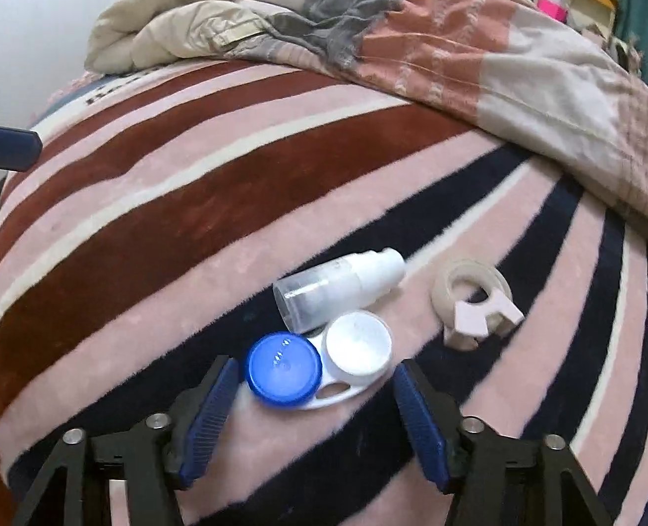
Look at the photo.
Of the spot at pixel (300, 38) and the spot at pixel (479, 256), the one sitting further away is the spot at pixel (300, 38).
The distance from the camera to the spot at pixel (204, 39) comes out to 37.0 cm.
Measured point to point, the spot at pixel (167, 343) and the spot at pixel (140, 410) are 3.4 cm apart.
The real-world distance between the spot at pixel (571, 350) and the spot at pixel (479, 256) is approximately 8.1 cm.
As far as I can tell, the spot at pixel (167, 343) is 12.2 cm from the camera.
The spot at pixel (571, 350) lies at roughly 12.6 cm from the camera.
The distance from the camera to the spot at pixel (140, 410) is 10.1 cm.
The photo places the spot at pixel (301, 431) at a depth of 10.5 cm.
